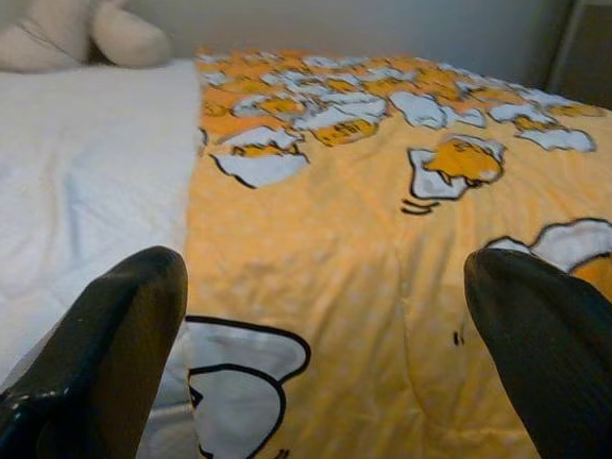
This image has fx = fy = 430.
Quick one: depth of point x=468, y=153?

Close to 24.3 in.

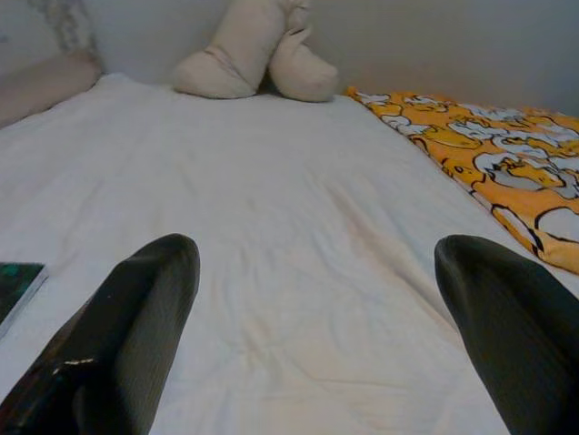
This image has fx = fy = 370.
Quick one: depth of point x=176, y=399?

Close to 9.4 in.

